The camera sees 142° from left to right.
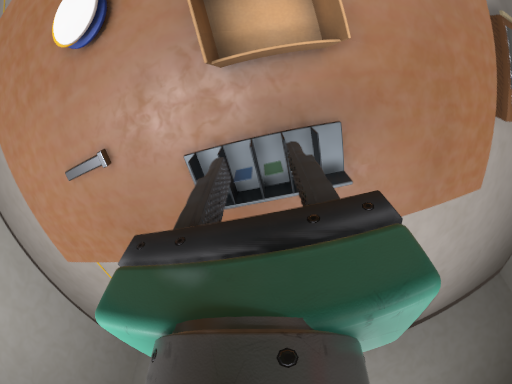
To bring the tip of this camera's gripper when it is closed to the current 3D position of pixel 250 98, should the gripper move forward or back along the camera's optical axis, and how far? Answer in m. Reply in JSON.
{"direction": "forward", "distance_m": 0.120}

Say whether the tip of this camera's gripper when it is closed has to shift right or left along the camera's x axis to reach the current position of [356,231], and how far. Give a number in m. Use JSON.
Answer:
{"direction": "right", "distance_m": 0.030}

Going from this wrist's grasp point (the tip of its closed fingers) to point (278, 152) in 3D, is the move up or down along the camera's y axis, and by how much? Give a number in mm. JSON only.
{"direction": "up", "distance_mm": 39}

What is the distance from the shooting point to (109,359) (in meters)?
3.18

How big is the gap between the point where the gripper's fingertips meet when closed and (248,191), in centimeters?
19.3

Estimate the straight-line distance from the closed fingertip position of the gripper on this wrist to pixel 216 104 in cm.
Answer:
18.1

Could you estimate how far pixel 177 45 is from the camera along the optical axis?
254mm

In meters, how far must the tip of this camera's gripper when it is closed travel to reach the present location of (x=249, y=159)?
0.17

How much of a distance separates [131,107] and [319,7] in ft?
1.14

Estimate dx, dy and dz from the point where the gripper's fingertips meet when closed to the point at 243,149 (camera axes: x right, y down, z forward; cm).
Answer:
(-2.2, -4.4, 15.6)

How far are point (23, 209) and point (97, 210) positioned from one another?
300.8cm

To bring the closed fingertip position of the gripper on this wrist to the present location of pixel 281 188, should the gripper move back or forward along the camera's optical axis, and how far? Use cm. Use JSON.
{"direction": "forward", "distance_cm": 17.2}

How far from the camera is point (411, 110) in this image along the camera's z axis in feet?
0.97

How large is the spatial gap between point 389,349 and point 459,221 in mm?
3945

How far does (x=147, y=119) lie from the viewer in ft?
1.04

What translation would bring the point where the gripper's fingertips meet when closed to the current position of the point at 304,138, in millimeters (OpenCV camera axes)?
(80, -62, 145)

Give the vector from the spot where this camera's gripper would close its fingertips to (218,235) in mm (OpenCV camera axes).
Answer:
(-15, 43, -111)

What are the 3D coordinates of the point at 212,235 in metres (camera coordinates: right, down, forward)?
(-0.016, 0.016, 0.074)

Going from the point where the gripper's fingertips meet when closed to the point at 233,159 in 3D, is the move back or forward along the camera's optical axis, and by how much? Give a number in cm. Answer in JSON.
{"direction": "forward", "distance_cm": 16.6}

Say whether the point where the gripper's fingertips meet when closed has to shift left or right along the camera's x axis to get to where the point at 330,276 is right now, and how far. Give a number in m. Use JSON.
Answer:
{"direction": "right", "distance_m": 0.018}
